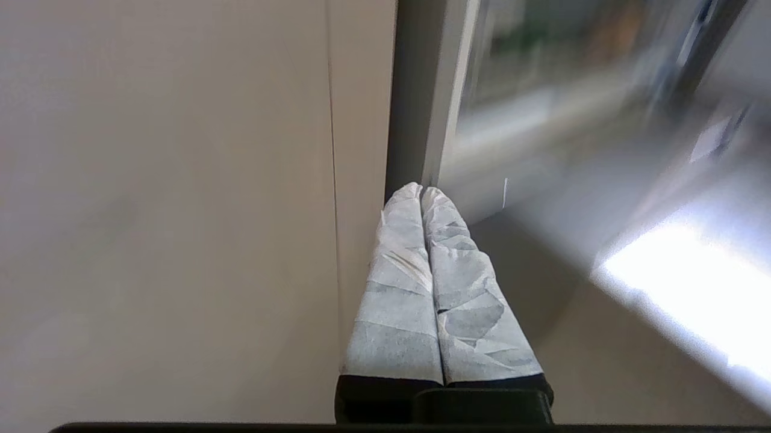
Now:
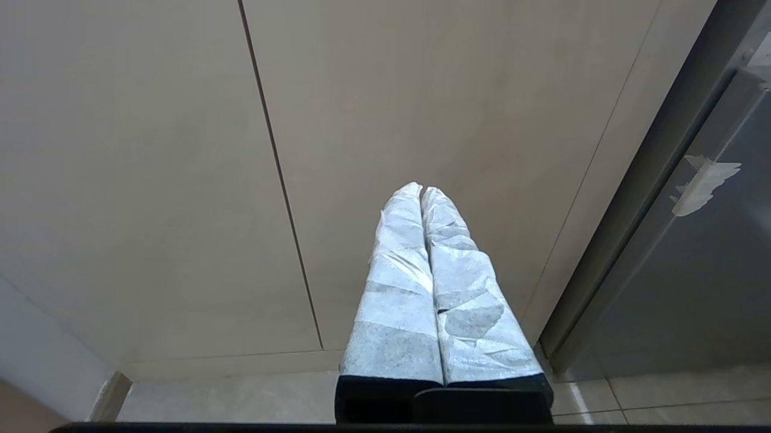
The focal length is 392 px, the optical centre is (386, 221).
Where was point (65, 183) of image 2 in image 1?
out of view
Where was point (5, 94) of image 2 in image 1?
out of view
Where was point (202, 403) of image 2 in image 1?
out of view
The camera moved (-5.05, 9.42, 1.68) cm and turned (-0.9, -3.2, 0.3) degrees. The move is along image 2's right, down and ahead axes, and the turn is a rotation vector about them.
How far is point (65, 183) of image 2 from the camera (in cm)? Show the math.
Match in image 1: out of view, so can't triangulate
Depth by eye ≈ 46.7 cm
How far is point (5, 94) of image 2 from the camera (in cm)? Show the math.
Match in image 1: out of view, so can't triangulate
Depth by eye ≈ 38.5 cm
